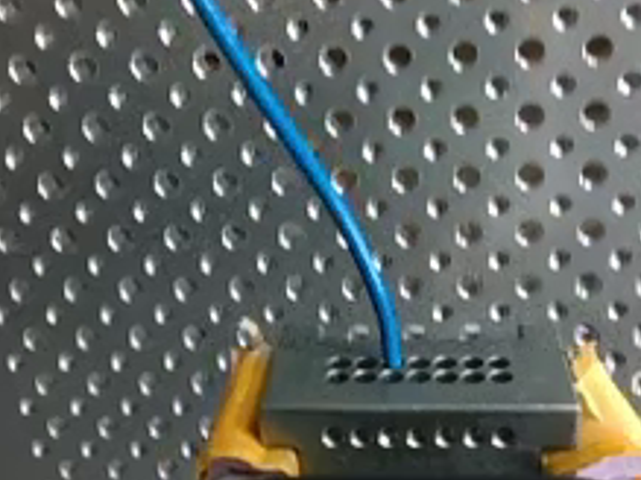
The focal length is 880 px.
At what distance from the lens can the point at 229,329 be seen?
0.323 meters

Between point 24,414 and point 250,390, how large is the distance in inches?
9.73

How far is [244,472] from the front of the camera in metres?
0.122

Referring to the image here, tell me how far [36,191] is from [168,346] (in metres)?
0.071

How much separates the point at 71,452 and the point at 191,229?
0.114 metres

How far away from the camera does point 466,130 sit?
279mm

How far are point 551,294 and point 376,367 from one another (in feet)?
0.589

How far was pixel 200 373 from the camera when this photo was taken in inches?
13.13

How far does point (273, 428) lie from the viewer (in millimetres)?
124

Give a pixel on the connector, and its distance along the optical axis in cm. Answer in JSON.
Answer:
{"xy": [417, 405], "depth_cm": 12.1}

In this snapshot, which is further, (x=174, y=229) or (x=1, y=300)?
(x=1, y=300)

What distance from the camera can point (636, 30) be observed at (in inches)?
10.10

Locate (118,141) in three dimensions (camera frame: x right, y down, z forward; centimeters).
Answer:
(-6.6, -3.2, 29.9)

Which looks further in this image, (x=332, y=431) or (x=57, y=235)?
(x=57, y=235)

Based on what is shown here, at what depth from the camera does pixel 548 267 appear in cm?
29.3

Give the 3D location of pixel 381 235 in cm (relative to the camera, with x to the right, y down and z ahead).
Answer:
(2.1, -0.2, 29.8)

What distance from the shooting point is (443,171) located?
28.5cm

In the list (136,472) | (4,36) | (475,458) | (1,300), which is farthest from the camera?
(136,472)
